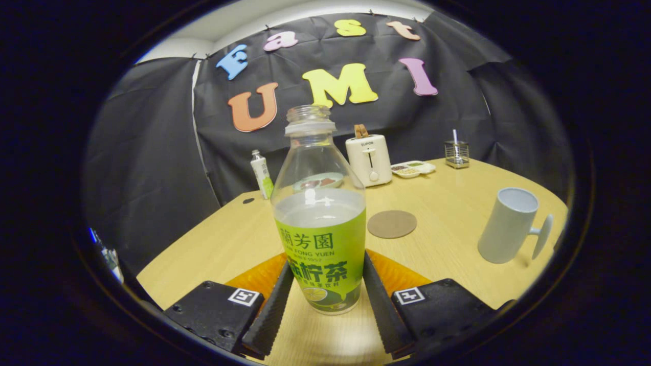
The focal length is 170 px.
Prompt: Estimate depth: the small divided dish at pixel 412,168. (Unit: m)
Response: Approximately 0.522 m

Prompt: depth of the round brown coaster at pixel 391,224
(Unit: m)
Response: Approximately 0.273 m

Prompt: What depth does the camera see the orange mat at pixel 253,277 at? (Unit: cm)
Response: Approximately 9.0 cm

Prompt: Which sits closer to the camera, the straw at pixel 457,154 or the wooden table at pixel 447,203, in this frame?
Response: The wooden table

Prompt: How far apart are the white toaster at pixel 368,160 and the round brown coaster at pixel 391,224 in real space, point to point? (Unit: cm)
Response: Approximately 24.0 cm

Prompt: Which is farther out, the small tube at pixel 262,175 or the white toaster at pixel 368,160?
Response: The small tube

